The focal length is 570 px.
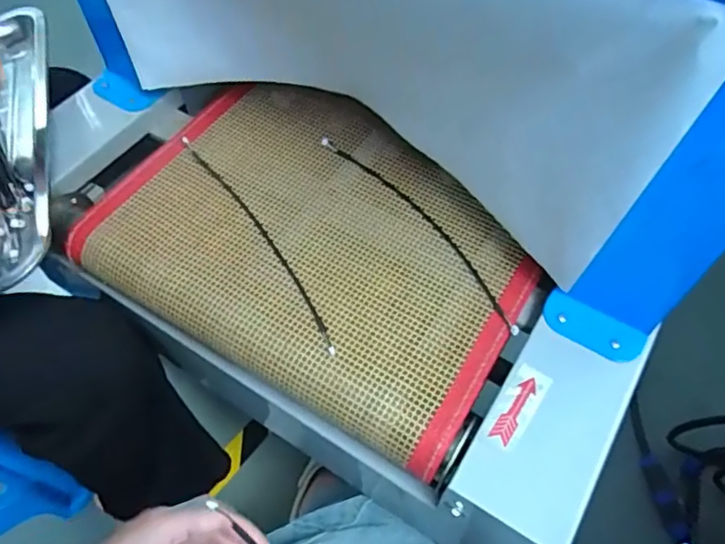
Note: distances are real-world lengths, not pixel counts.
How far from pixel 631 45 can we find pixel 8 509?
3.248ft

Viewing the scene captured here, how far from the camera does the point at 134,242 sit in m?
0.53

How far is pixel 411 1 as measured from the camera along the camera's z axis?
394 mm

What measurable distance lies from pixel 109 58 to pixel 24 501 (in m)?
0.67

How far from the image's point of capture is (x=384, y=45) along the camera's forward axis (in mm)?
471

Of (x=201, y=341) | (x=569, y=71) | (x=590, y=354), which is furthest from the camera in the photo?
(x=201, y=341)

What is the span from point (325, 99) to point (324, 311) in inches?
10.44

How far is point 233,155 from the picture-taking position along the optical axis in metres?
0.59

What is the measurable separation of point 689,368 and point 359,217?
26.49 inches

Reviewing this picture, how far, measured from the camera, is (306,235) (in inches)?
21.26

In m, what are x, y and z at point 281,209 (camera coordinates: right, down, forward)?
(-0.079, -0.061, 0.556)

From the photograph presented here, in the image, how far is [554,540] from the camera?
379 mm

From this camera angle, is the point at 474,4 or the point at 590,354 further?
the point at 590,354

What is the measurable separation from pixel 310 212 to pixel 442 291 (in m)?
0.15

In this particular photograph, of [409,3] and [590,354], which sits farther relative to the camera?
[590,354]

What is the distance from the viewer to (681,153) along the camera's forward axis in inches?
12.88

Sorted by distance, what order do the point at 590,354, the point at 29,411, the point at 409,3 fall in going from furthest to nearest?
1. the point at 29,411
2. the point at 590,354
3. the point at 409,3

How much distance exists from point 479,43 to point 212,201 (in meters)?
0.29

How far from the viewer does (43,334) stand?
0.52 metres

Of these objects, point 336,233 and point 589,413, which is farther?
point 336,233

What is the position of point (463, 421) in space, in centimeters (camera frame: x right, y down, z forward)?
(7.6, 11.2, 43.1)

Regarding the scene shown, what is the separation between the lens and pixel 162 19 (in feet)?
1.77

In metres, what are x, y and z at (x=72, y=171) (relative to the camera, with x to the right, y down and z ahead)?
(-0.286, -0.099, 0.564)
